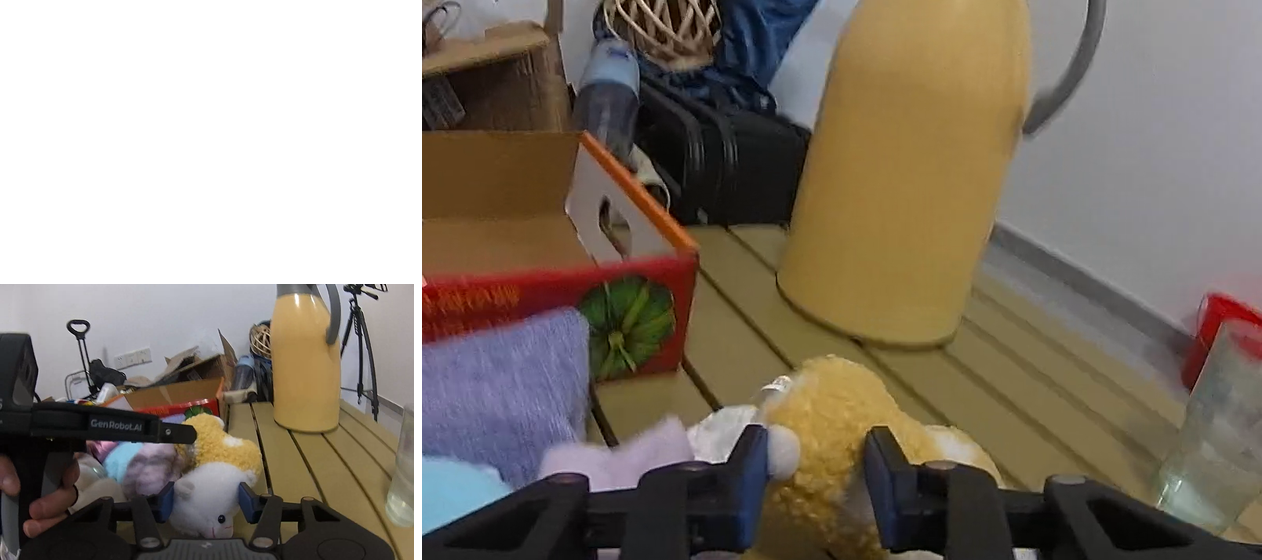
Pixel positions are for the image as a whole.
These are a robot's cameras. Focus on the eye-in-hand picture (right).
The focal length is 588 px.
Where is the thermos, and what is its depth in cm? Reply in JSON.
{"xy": [920, 146], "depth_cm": 33.3}
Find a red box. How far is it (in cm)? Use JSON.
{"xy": [433, 319], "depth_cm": 20.2}
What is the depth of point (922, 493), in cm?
10.6
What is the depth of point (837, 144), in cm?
35.5
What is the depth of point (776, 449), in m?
0.146
